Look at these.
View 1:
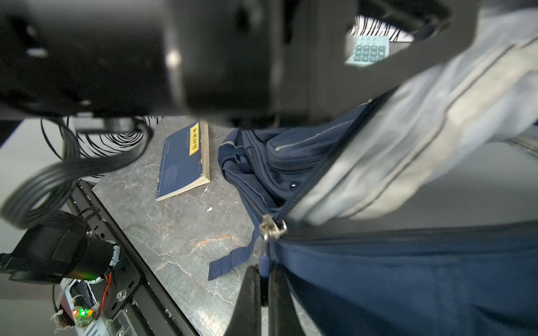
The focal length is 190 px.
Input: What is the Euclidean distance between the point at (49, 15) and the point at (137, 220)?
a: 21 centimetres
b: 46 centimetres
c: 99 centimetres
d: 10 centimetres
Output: b
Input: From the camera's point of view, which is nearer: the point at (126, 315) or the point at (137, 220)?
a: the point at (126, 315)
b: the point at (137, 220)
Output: a
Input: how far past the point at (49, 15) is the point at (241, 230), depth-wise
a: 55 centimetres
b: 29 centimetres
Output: b
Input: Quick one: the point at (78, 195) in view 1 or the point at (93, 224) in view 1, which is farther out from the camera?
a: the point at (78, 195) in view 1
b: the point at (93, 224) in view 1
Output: a
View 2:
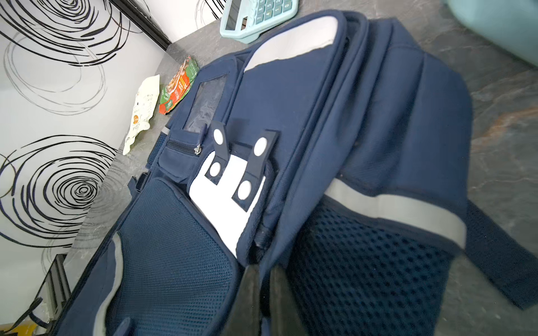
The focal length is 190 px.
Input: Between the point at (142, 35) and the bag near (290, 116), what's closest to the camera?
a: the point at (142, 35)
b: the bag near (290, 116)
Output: b
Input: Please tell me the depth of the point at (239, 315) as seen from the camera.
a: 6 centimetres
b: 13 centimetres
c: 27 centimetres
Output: a
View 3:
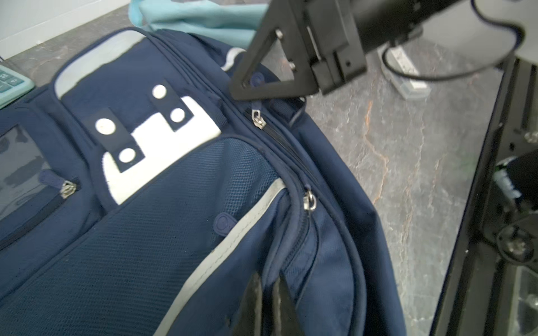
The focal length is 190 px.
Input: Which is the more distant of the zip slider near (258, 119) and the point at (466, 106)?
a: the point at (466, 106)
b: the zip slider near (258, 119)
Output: a
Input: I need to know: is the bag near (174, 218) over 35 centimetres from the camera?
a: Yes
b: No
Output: b
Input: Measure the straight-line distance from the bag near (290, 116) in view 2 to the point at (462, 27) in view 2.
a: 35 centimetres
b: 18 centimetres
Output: b
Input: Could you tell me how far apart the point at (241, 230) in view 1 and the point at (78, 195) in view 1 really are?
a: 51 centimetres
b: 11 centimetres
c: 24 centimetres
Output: a
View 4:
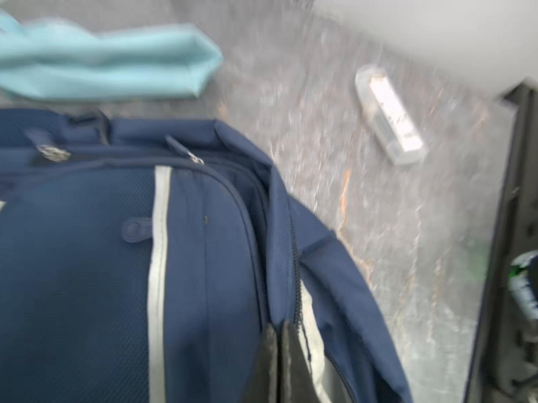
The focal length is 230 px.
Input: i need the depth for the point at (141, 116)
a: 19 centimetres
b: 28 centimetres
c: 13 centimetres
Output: b
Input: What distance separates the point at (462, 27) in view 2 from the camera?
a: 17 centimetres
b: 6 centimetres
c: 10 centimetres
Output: a
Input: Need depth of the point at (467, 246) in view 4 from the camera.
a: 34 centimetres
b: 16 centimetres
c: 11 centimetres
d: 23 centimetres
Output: d
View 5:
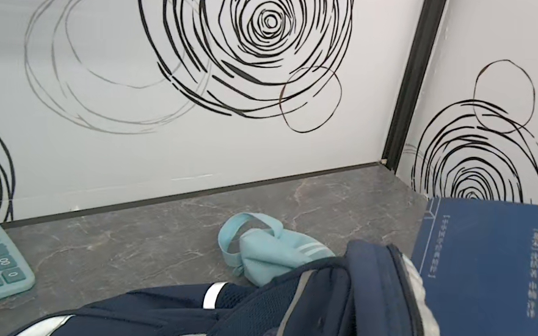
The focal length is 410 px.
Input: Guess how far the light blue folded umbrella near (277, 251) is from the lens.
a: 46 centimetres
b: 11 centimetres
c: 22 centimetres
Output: a
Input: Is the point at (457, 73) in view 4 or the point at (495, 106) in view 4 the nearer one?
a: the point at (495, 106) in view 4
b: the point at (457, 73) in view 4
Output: a
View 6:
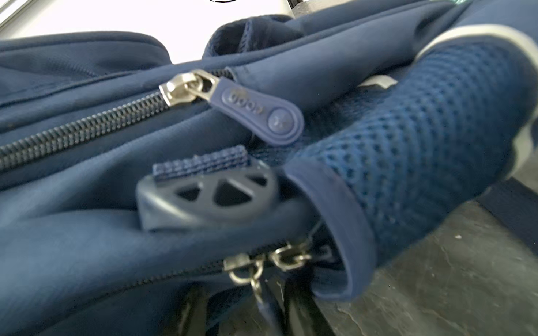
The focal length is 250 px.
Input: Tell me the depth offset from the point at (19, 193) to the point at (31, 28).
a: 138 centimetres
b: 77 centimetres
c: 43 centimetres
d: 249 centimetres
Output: c
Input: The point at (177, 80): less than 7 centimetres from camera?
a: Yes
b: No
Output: b
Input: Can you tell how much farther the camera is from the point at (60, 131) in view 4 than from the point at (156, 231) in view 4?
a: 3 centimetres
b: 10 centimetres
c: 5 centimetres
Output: c
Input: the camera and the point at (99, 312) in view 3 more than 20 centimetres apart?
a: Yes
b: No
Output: b
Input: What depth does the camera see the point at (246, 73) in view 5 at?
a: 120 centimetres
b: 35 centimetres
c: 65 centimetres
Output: c
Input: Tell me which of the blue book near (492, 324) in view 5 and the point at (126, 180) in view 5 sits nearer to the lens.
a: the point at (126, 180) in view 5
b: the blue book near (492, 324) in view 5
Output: b
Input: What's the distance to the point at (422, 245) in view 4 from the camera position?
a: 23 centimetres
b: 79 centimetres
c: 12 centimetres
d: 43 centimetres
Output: a
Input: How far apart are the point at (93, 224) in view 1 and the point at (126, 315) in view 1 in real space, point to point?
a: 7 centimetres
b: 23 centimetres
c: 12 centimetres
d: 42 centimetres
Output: b
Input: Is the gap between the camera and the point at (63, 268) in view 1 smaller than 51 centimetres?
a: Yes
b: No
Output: a
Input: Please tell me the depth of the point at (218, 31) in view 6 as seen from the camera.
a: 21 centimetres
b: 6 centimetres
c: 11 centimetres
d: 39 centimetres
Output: c
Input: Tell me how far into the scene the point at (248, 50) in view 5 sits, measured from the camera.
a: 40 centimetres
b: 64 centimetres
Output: b
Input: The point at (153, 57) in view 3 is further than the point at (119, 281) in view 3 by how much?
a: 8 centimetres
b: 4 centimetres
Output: a
